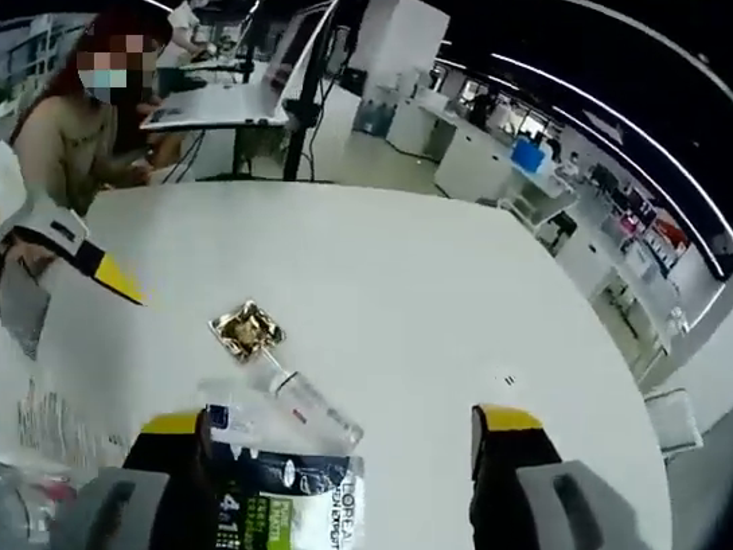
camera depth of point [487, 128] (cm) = 353.1
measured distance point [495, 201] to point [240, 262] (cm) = 244.3
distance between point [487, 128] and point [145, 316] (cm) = 447.3
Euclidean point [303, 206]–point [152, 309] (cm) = 30.7
